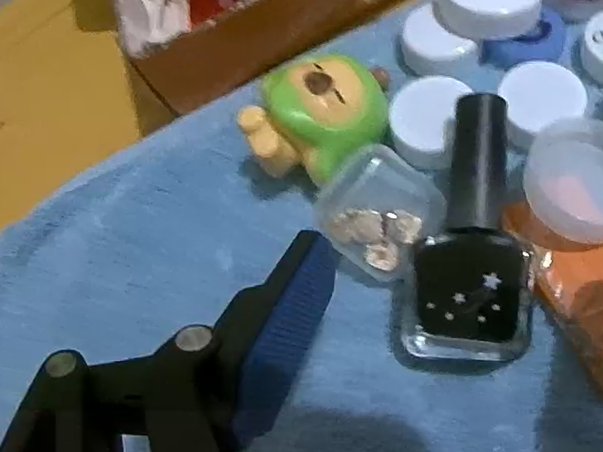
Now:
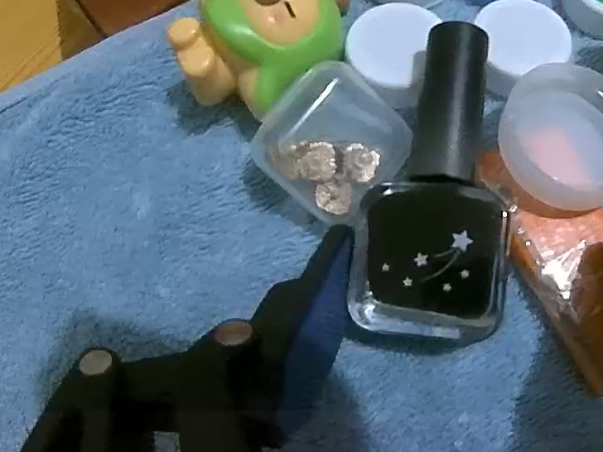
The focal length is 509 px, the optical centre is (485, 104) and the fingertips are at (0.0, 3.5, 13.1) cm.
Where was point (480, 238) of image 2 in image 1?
[506, 277]
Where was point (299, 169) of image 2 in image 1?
[350, 233]
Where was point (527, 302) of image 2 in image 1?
[551, 329]
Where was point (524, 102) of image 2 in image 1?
[544, 154]
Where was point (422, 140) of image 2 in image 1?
[454, 200]
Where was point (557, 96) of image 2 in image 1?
[573, 146]
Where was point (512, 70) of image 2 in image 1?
[531, 128]
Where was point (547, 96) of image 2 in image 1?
[564, 147]
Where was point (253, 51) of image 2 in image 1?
[311, 133]
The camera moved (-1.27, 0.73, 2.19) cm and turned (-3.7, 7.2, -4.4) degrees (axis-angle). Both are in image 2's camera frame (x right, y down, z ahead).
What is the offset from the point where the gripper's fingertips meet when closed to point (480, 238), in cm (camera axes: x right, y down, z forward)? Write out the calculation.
Same point in image 1: (506, 277)
Lens distortion: small
Without the rotation = (506, 277) rotated by (3.7, -7.2, 4.4) degrees = (430, 240)
Disparity in x = 430 - 480 = -50 px
Pixels from centre = 430 - 485 = -55 px
Depth = (focal length * move right - pixels from centre * move ahead) / disparity = (509 * (-1.27) - (-55) * 2.19) / (-50) = (-646.43 - (-120.45)) / (-50) = -525.98 / (-50) = 10.5 cm
Right of the camera = (x - centre x) * depth / focal length = (480 - 485) * 10.5 / 509 = -0.1 cm
Down from the camera = (y - centre y) * depth / focal length = (238 - 104) * 10.5 / 509 = 2.8 cm
Offset = (right, down, depth) - fingertips = (-0.1, 2.8, 10.5) - (0.0, 3.5, 13.1) = (-0.1, -0.7, -2.6) cm
If I closed now, would that point be between the fingertips? maybe
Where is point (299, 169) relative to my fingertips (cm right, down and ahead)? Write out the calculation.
Same point in image 1: (350, 233)
Lens distortion: too large to triangulate
Depth by eye ~ 11.8 cm
Right of the camera ~ -4.6 cm
Down from the camera ~ 1.6 cm
Offset = (right, down, depth) - fingertips = (-4.6, 1.6, 11.8) - (0.0, 3.5, 13.1) = (-4.6, -1.9, -1.3) cm
If I closed now, would that point be between the fingertips? no
